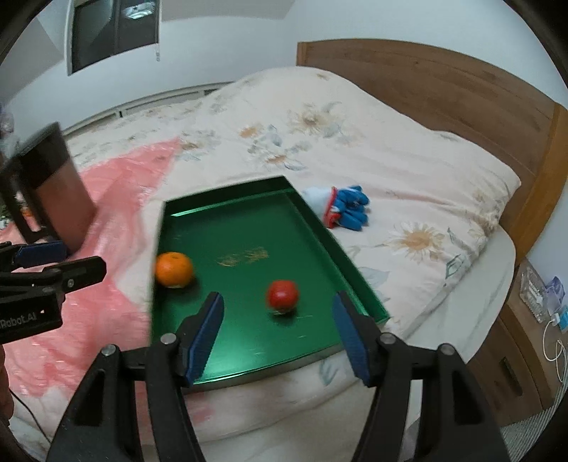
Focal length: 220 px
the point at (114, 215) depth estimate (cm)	29.0
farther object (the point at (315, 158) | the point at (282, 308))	point at (315, 158)
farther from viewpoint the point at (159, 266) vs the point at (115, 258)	point at (115, 258)
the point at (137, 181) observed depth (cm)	38.3
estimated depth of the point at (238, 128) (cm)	63.9
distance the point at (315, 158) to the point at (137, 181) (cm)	40.5
